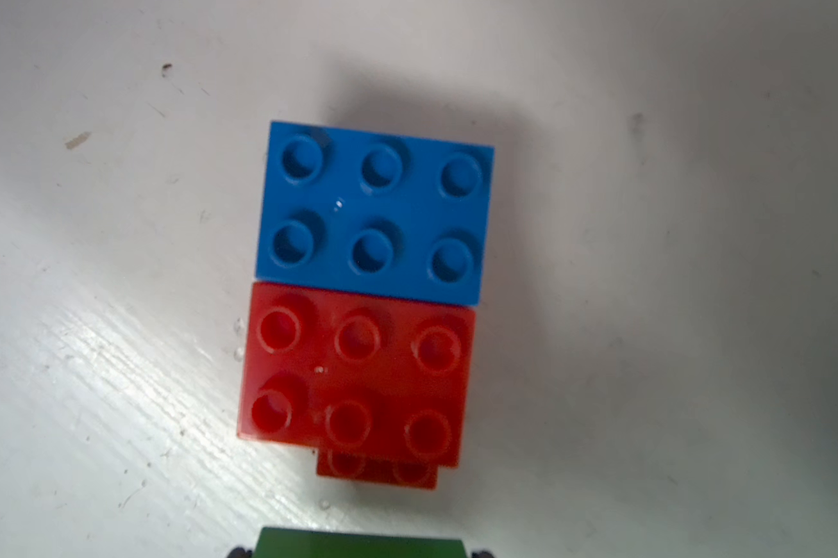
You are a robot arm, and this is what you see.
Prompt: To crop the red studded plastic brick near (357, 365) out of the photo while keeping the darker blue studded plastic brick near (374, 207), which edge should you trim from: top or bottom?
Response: Bottom.

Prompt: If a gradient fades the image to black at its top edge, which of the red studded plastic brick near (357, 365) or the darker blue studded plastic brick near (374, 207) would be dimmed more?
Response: The darker blue studded plastic brick.

